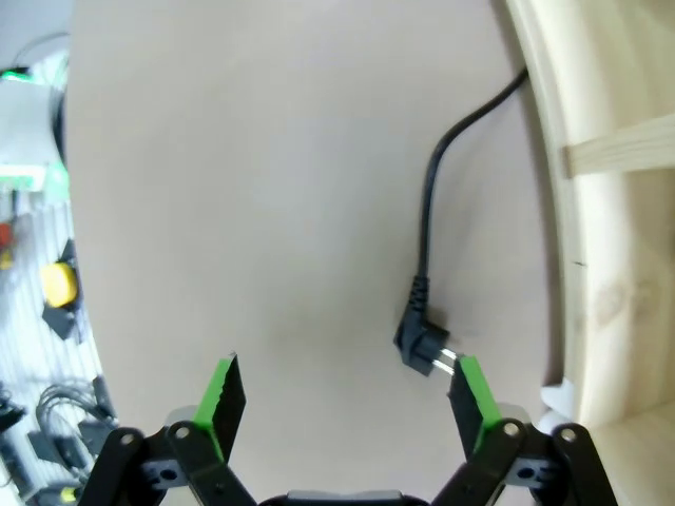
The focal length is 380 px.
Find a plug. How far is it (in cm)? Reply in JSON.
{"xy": [420, 339], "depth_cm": 25.2}
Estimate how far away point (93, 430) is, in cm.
48.1
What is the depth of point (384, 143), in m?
0.266
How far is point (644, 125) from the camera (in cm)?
11.7
